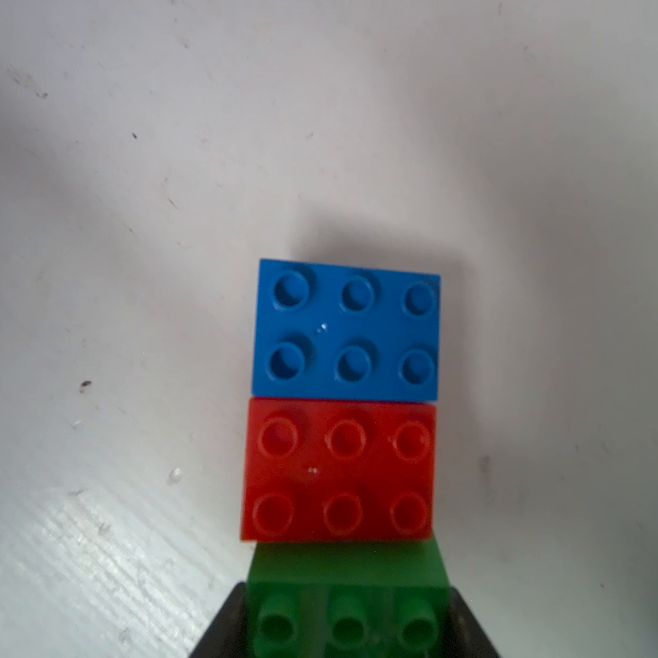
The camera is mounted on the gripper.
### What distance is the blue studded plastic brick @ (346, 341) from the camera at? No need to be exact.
8 centimetres

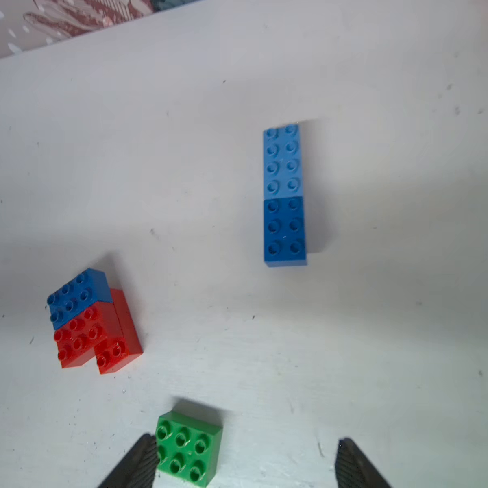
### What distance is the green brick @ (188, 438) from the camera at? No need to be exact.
20 centimetres

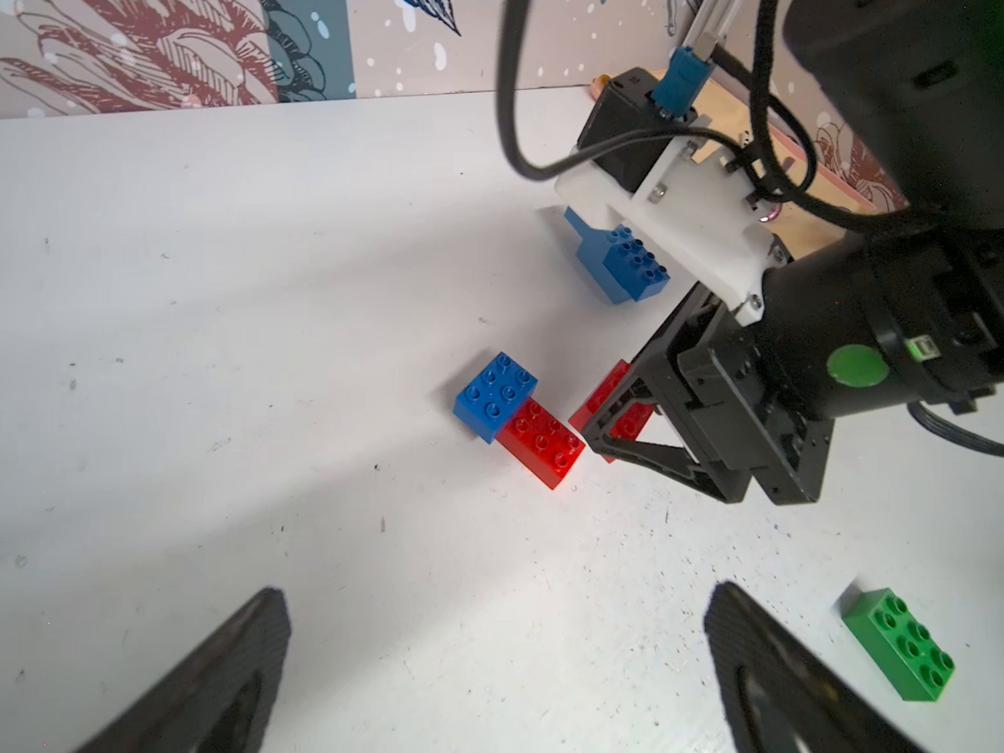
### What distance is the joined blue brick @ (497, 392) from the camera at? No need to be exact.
28 centimetres

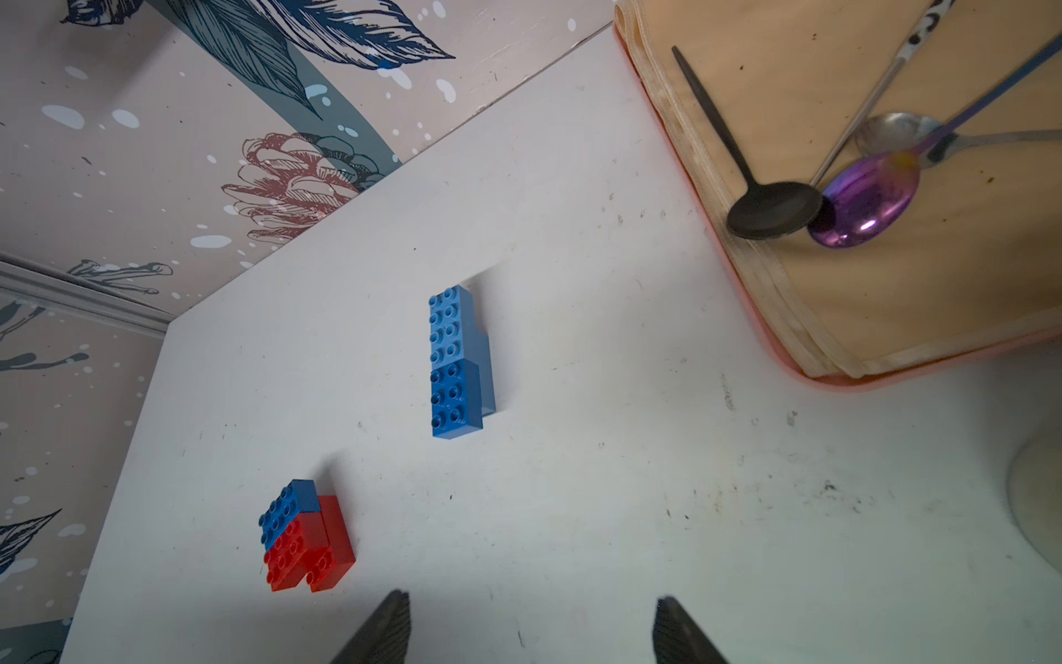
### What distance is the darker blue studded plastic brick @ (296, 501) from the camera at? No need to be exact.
31 centimetres

